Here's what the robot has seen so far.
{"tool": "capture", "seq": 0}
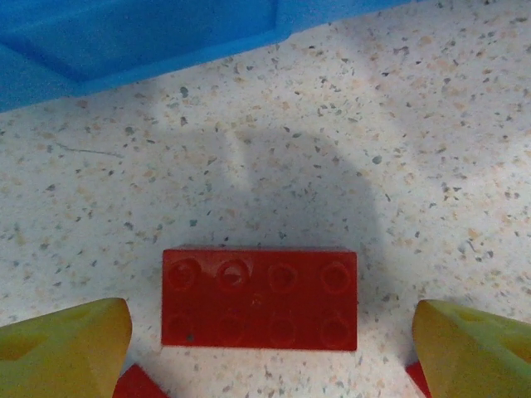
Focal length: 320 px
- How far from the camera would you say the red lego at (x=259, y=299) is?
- approximately 10.3 cm
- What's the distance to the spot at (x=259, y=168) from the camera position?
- approximately 12.5 cm
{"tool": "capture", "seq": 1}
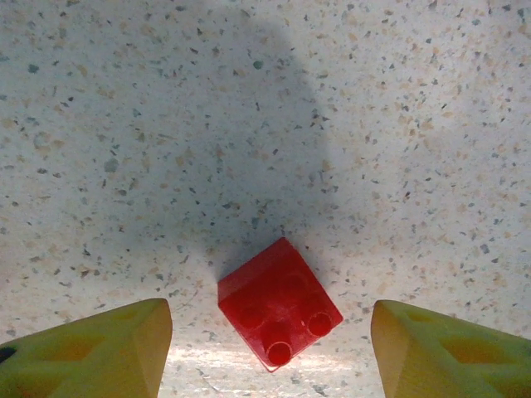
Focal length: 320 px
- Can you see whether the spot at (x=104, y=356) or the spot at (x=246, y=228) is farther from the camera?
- the spot at (x=246, y=228)
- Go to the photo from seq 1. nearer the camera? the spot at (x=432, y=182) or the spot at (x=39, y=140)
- the spot at (x=39, y=140)
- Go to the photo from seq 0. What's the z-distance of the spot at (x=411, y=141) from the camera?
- approximately 12.2 cm
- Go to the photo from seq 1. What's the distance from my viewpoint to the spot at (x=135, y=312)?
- approximately 8.0 cm
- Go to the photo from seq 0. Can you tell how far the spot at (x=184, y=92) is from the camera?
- approximately 12.8 cm
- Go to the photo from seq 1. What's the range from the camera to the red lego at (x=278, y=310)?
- approximately 10.7 cm
